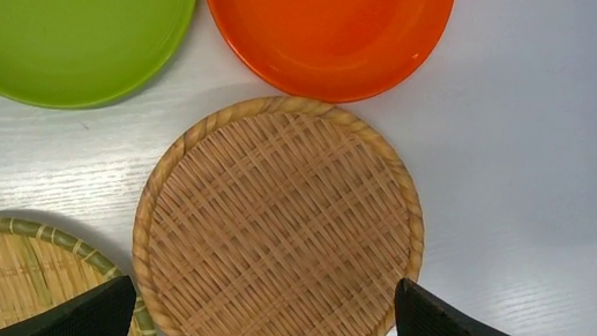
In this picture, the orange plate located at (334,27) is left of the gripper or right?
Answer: right
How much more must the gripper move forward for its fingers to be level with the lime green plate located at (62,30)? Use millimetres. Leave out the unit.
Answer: 163
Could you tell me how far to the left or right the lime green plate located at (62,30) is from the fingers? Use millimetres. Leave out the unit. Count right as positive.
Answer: -116
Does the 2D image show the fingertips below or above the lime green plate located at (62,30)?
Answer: below
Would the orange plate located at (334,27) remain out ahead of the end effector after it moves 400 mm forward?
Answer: no
